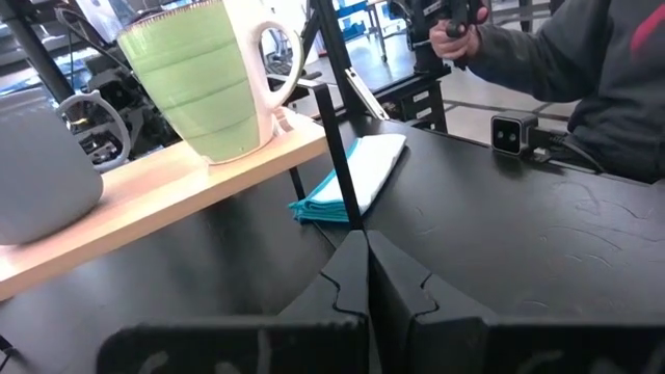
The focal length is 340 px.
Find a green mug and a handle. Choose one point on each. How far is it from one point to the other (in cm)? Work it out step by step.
Green mug: at (190, 46), depth ≈ 20.7 cm
Handle: at (275, 98), depth ≈ 26.2 cm
Gap in the image plane ≈ 4.7 cm
Depth gap = 26.2 - 20.7 = 5.5 cm
Straight-line distance = sqrt(gap in the image plane^2 + depth gap^2) = sqrt(4.7^2 + 5.5^2) = 7.2 cm
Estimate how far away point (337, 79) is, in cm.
76.2
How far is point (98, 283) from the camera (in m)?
0.466
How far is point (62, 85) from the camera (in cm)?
99.3
